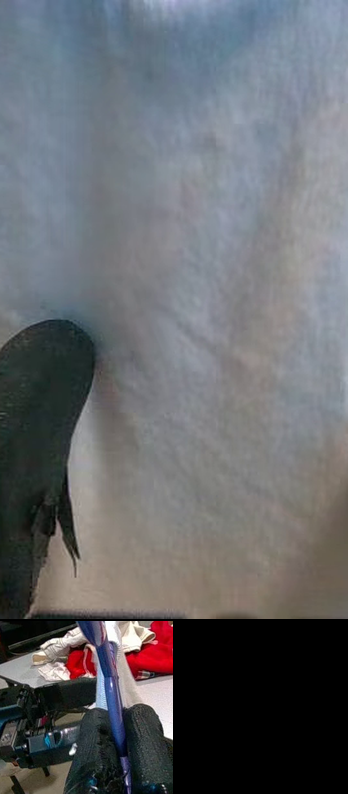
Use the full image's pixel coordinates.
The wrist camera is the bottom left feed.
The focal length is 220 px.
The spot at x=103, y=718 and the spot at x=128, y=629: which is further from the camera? the spot at x=128, y=629
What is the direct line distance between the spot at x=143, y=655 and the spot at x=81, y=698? about 17.4 inches
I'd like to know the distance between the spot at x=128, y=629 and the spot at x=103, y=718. about 23.8 inches
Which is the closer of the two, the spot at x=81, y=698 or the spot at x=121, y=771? the spot at x=121, y=771
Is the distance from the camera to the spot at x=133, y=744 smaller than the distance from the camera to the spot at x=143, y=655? yes
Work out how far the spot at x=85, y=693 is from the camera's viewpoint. about 8.4 inches
